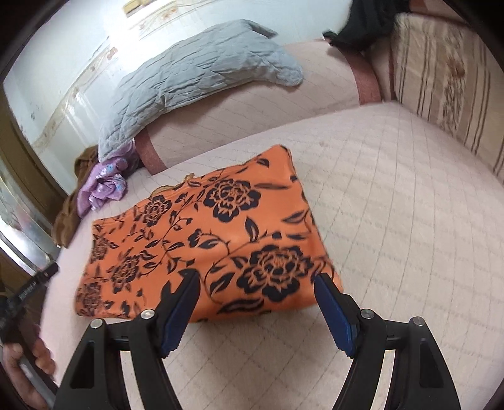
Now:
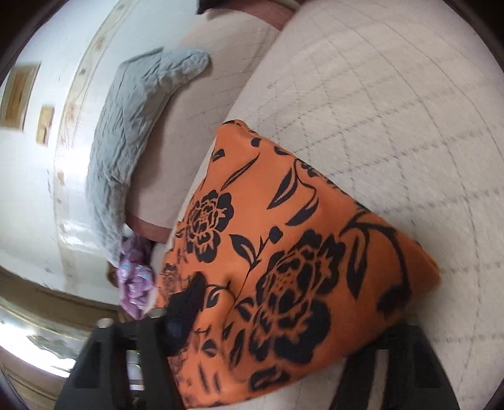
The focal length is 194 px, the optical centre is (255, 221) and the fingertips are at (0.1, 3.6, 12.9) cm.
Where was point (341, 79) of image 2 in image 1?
[361, 184]
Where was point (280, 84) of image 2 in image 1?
[328, 150]
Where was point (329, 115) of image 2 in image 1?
[339, 199]
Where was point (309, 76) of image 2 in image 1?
[348, 164]
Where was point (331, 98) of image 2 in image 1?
[348, 190]
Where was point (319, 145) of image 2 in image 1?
[322, 207]
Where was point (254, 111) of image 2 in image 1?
[299, 150]
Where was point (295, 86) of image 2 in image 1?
[335, 162]
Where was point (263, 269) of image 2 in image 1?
[259, 248]
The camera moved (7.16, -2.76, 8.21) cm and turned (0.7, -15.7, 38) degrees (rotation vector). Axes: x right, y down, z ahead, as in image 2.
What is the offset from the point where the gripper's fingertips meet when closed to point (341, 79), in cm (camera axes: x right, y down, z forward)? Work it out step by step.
Match in image 1: (361, 184)
Lens distortion: too large to triangulate
Estimated depth ≈ 13.5 cm
Right of the camera ≈ 8.3 cm
Down from the camera ≈ -13.7 cm
Offset = (right, down, depth) − fingertips = (8.3, -13.7, 13.5) − (0.1, 3.6, 12.9) = (8.2, -17.3, 0.6) cm
Would the fingertips close on that exact spot? no
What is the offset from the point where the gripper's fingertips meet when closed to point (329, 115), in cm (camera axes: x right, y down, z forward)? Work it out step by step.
Match in image 1: (339, 199)
Lens distortion: too large to triangulate
Estimated depth ≈ 14.3 cm
Right of the camera ≈ 6.5 cm
Down from the camera ≈ -9.3 cm
Offset = (right, down, depth) − fingertips = (6.5, -9.3, 14.3) − (0.1, 3.6, 12.9) = (6.4, -12.9, 1.4) cm
Would the fingertips close on that exact spot? no
